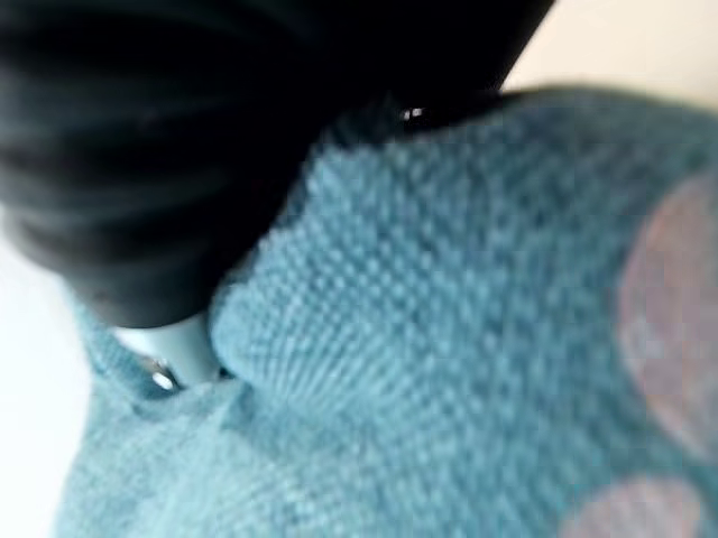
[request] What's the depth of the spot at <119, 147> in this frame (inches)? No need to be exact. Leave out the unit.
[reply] 2
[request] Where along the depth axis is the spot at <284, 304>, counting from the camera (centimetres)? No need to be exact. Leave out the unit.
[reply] 7
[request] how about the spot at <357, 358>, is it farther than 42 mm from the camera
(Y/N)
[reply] Y
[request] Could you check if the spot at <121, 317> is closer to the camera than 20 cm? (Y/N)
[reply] Y
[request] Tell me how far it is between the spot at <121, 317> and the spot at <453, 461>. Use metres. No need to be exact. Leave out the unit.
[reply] 0.07
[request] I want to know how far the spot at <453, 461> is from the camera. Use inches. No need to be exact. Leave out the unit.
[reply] 2
